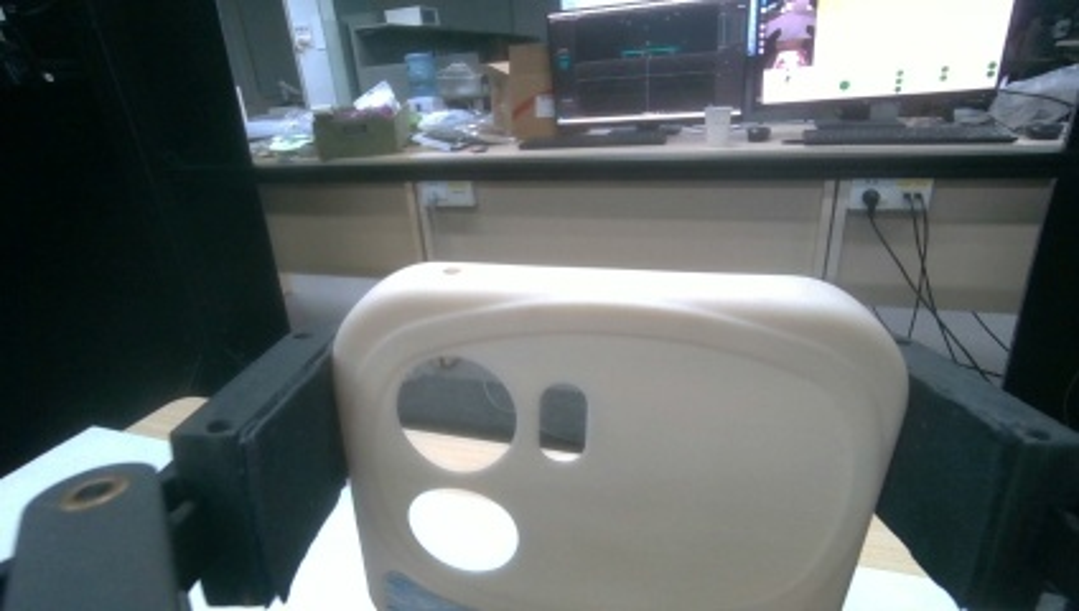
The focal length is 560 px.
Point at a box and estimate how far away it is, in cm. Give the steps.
Pixel: (355, 133)
Opposite edges: (314, 135), (408, 132)
Size in pixels = √((408 − 314)² + (135 − 132)²) = 94 px
Physical size ≈ 28.6 cm
Distance = focal length × physical size / size in pixels = 560 × 28.6 / 94 = 170.4 cm
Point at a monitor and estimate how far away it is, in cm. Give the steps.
Pixel: (645, 57)
Opposite edges: (553, 73), (743, 56)
Size in pixels = √((743 − 553)² + (73 − 56)²) = 191 px
Physical size ≈ 59.2 cm
Distance = focal length × physical size / size in pixels = 560 × 59.2 / 191 = 173.6 cm
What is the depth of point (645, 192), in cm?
155.9
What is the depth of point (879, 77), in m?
1.63
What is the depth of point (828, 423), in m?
0.07
